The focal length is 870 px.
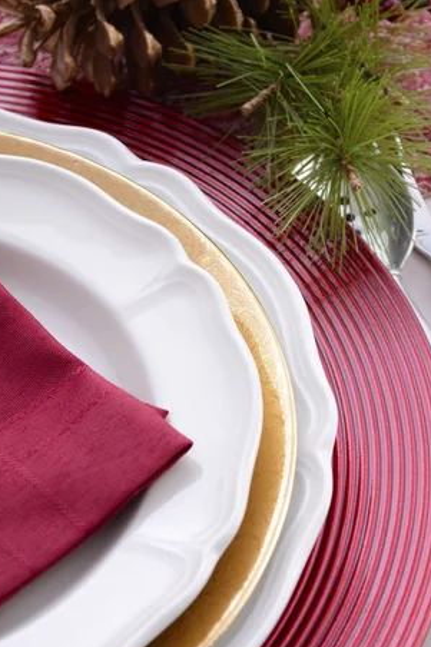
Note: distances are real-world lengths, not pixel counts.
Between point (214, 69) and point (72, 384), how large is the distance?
0.26 metres

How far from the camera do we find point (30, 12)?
1.75 feet

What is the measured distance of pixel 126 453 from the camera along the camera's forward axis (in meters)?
0.33

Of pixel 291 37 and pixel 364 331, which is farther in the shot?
pixel 291 37

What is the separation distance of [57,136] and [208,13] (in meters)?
0.12

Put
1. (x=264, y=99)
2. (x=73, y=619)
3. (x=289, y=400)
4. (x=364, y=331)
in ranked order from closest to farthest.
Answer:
1. (x=73, y=619)
2. (x=289, y=400)
3. (x=364, y=331)
4. (x=264, y=99)

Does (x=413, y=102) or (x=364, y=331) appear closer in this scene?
(x=364, y=331)

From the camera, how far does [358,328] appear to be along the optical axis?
45cm

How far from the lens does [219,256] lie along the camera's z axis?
1.36 ft

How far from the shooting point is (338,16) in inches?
21.1

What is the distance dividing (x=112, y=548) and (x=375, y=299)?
0.21 m

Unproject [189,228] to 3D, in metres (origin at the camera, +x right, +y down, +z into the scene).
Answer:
(-0.01, -0.05, 0.42)

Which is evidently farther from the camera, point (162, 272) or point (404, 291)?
point (404, 291)

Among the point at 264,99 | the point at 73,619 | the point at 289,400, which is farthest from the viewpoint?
the point at 264,99

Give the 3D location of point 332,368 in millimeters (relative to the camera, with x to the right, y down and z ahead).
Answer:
(59, 22, 431)

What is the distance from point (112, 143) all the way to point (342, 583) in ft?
0.85

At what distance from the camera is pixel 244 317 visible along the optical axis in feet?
1.30

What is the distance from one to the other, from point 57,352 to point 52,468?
0.05 metres

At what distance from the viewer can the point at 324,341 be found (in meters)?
0.44

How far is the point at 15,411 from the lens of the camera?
0.35m

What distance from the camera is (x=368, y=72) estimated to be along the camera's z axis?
547 mm

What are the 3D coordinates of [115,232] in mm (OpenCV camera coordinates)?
(-47, -42, 406)

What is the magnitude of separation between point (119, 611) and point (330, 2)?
15.6 inches
